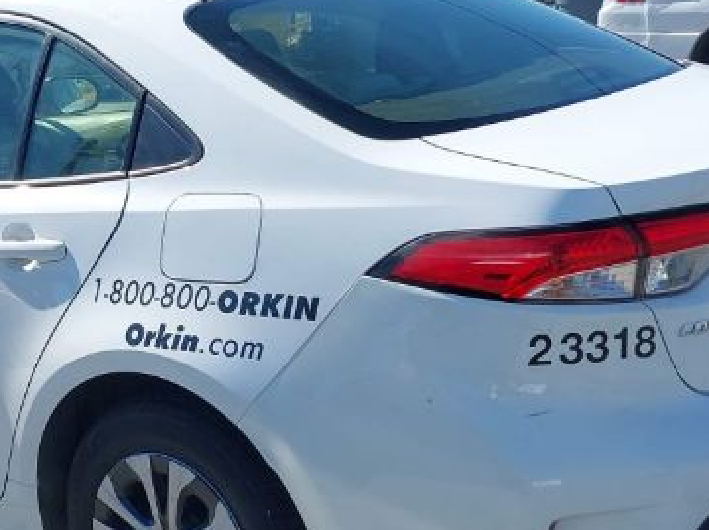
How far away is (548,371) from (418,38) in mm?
1207

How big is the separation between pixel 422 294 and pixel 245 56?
818mm

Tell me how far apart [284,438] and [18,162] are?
1.08m

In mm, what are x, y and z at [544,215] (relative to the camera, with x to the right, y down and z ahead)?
(346, -89, 2653)

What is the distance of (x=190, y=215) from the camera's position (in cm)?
302

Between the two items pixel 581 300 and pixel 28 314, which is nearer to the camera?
pixel 581 300

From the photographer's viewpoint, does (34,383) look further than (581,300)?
Yes

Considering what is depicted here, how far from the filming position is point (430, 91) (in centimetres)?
327

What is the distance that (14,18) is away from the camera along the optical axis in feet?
11.5

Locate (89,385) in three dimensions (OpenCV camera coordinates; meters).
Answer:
(-0.60, 0.27, 3.16)

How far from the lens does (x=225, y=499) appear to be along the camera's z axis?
117 inches

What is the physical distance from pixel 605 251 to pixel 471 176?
291mm

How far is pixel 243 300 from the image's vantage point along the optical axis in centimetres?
289

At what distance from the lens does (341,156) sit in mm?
2890

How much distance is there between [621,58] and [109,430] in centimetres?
166

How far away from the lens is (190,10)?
11.0ft

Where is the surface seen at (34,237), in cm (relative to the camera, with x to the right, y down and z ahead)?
(-75, -7, 326)

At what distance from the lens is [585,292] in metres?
2.66

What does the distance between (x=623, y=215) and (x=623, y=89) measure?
0.88m

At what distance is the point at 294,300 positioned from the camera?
283cm
